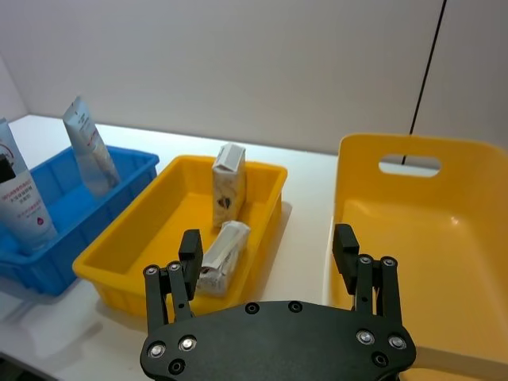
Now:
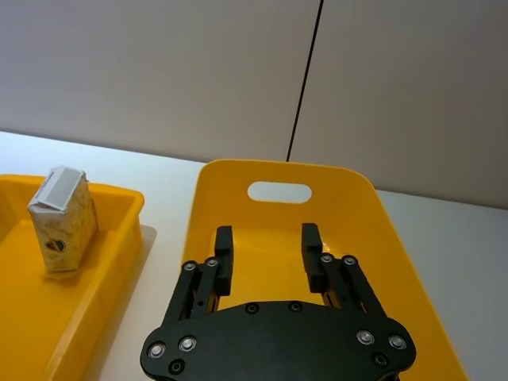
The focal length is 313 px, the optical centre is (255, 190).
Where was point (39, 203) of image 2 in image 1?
[219, 165]
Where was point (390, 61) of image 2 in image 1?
out of view
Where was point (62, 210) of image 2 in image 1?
[235, 171]
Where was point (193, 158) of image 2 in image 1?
[316, 153]
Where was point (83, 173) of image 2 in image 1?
[244, 149]
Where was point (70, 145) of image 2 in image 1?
[217, 143]
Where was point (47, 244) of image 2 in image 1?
[218, 201]
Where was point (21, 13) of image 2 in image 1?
[197, 43]
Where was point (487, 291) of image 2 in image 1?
out of view
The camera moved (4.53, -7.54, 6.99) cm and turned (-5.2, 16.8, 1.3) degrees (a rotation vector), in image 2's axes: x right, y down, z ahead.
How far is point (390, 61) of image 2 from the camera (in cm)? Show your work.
Same point in image 1: out of view, so can't triangulate
Depth by eye ≈ 41.9 cm
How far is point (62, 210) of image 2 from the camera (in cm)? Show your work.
Same point in image 1: (235, 171)
Lens distortion: small
Corrected for the turn = (235, 171) rotated by (5.2, -16.8, -1.3) degrees = (137, 141)
Disparity in x = 137 − 62 = 75 px
Pixels from centre = 137 − 255 = -118 px
Depth = (focal length × move right − pixels from centre × move ahead) / disparity = (313 × 4.53 − (-118) × 6.99) / 75 = (1417.89 − (-824.82)) / 75 = 2242.71 / 75 = 29.9 cm
